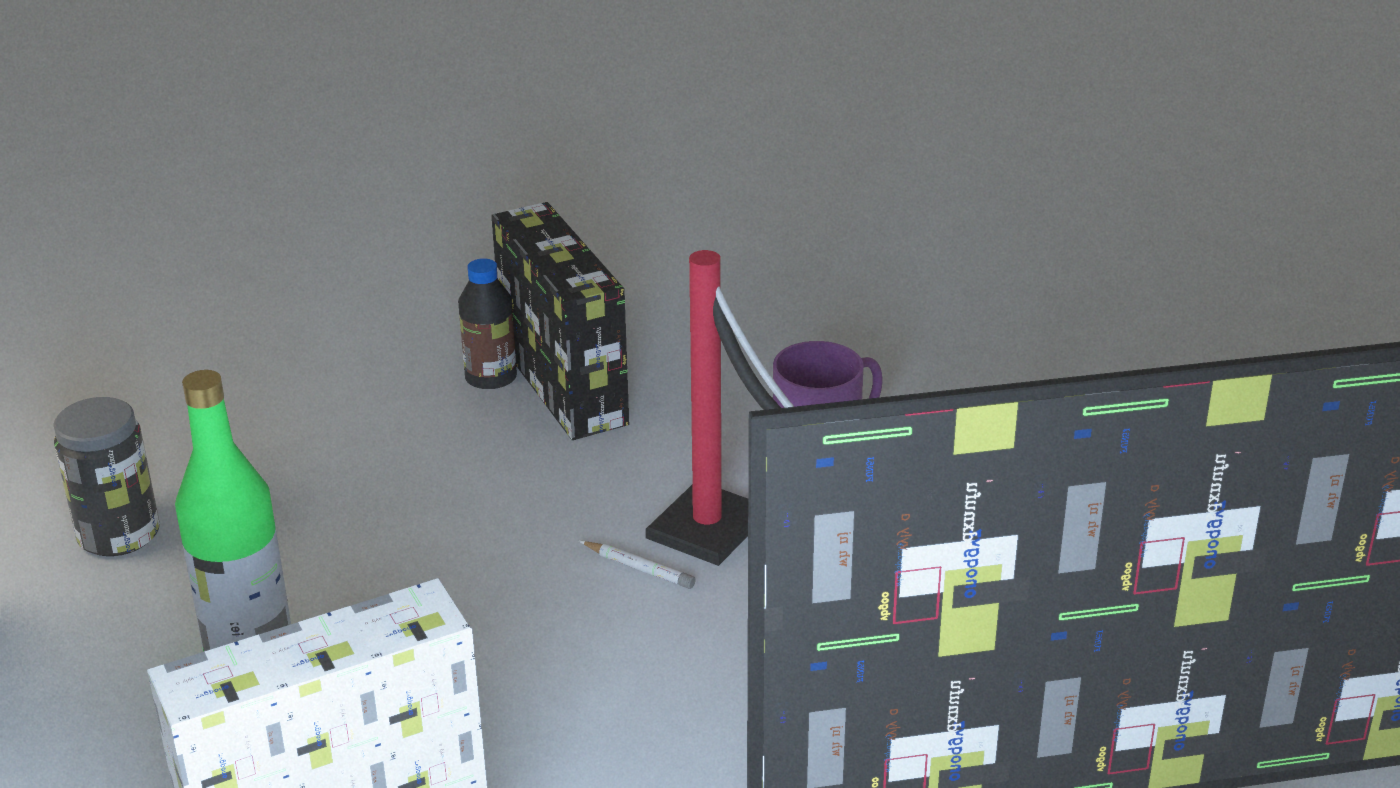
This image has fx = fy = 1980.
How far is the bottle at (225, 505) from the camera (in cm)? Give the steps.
Actual size: about 7.4 cm
Edges: (177, 515), (270, 497)
Size in the image = sqrt((270 - 177)^2 + (515 - 497)^2) = 95 px
Depth = focal length * actual size / size in the image = 1980 * 7.4 / 95 = 154.2 cm
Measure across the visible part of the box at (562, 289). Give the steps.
Actual size: about 25.3 cm
Edges: (544, 203), (593, 434)
Size in the image = sqrt((593 - 544)^2 + (434 - 203)^2) = 236 px
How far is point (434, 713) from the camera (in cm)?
132.2
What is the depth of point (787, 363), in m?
1.959
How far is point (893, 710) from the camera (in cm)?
129.7
